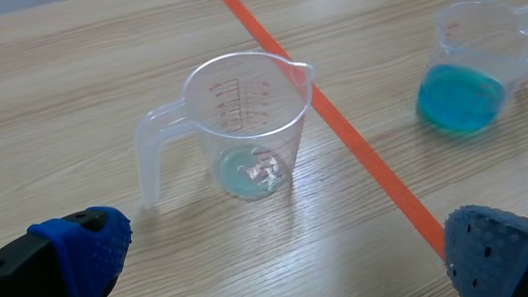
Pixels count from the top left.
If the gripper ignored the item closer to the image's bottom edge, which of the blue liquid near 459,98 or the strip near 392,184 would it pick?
the blue liquid
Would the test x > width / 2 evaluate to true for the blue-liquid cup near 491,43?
yes
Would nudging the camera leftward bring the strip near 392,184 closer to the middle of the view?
no
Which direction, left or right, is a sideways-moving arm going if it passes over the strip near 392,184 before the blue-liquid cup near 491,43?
right
